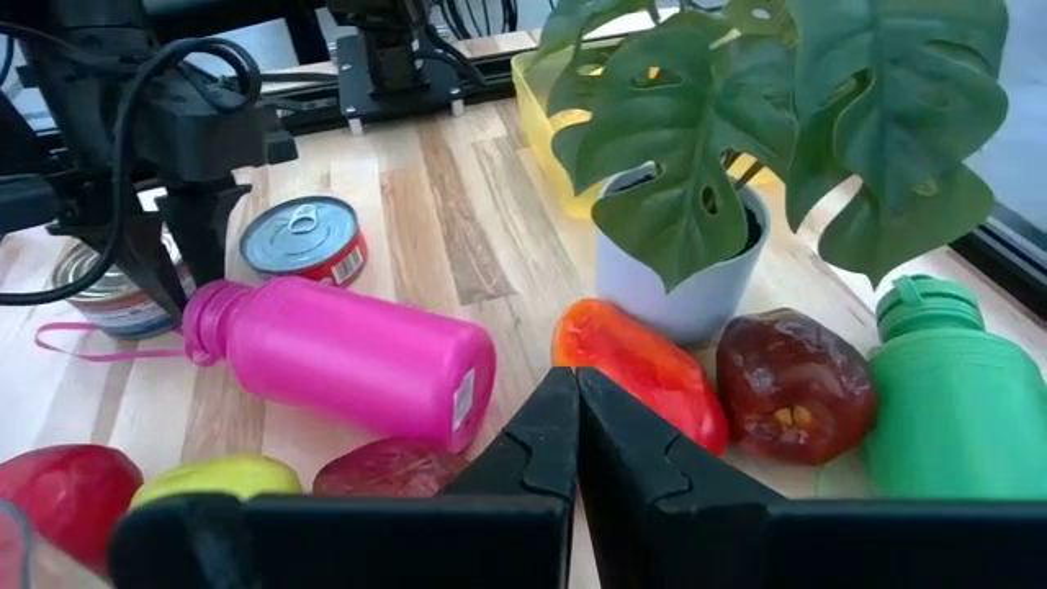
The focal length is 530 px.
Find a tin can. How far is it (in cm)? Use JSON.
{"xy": [303, 242], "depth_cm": 38.3}
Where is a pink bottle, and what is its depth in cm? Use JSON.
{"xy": [332, 350], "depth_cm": 27.1}
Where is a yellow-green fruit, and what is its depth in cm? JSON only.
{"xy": [246, 475], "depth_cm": 22.7}
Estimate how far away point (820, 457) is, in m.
0.25
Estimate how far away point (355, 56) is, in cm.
60.7
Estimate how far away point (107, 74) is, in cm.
25.7
